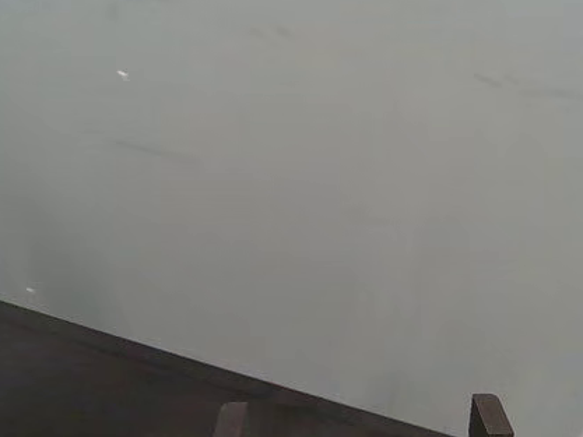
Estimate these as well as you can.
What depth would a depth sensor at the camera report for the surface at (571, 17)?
approx. 0.515 m
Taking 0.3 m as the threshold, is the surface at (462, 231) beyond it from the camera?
yes
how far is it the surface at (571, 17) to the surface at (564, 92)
approx. 0.073 m
